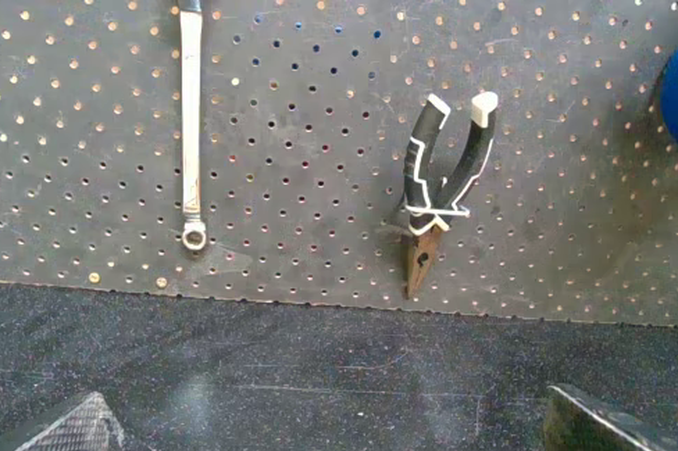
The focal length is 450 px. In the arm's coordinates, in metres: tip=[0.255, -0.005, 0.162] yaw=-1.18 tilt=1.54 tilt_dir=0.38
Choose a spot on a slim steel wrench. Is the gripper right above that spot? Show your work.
Slim steel wrench: at (192, 125)
Where the gripper would land: below the image
Gap right in the image ≈ -0.097 m
Gap up in the image ≈ 0.236 m
Image right, in the arm's axes = (cos(yaw), sin(yaw)) = (cos(-1.18), sin(-1.18)) = (0.381, -0.925)
Image up, in the arm's axes = (-sin(yaw), cos(yaw)) = (0.925, 0.381)
Move = gap right × image right + gap up × image up = -0.097 × (0.381, -0.925) + 0.236 × (0.925, 0.381) = (0.181, 0.180) m
New position = tip + move = (0.255, -0.005) + (0.181, 0.180) = (0.436, 0.175) m
Distance to move = √(0.181² + 0.180²) = 0.255 m
Lined up (within 0.02 m)? 0.255 ≥ 0.02, so no
